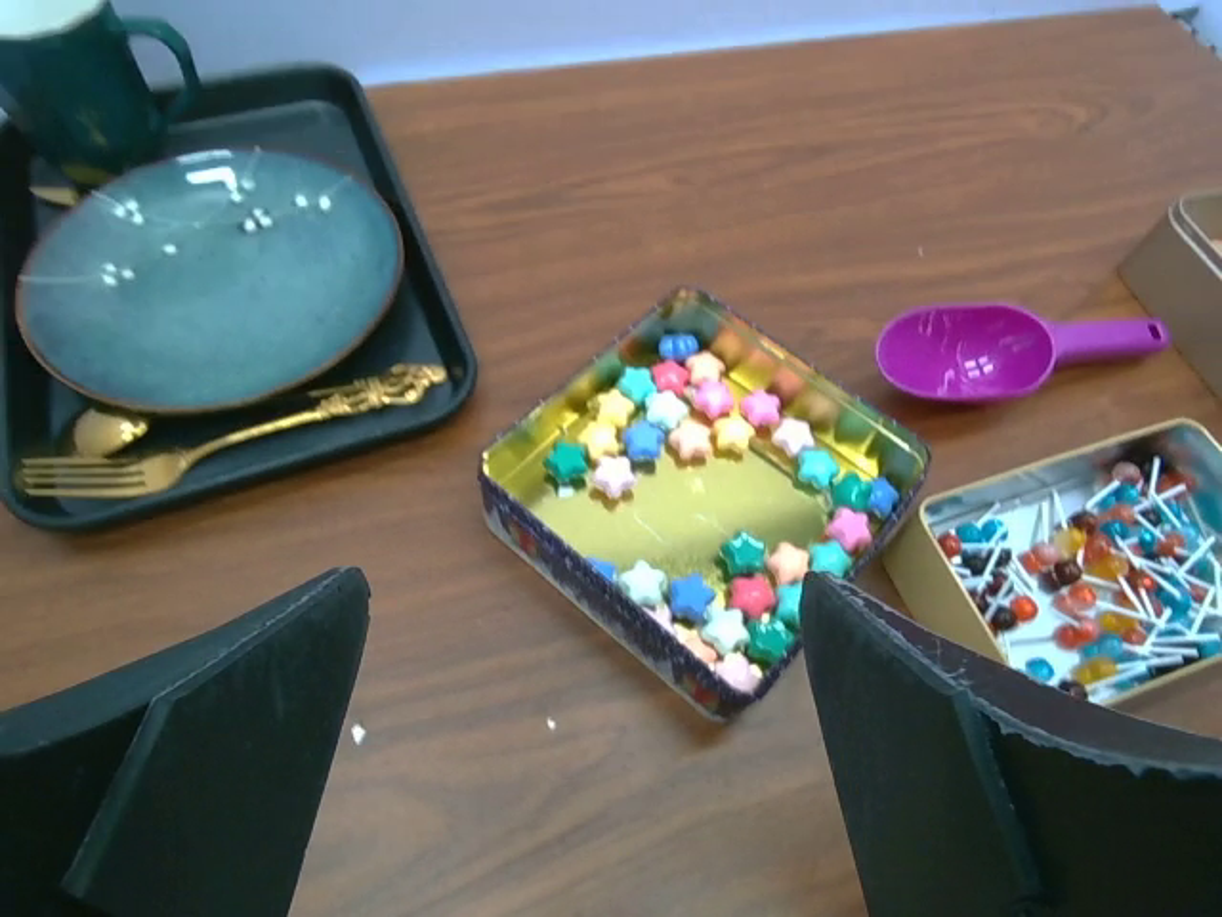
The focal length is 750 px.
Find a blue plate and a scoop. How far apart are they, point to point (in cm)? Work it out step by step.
Blue plate: at (218, 276), depth ≈ 45.5 cm
Scoop: at (974, 352), depth ≈ 46.0 cm
Gap across the image ≈ 47.0 cm
Depth gap = 46.0 − 45.5 = 0.5 cm
Total distance = √(gap across the image² + depth gap²) = √(47.0² + 0.5²) = 47.0 cm
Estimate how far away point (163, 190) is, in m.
0.473
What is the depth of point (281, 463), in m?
0.376
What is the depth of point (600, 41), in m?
0.617
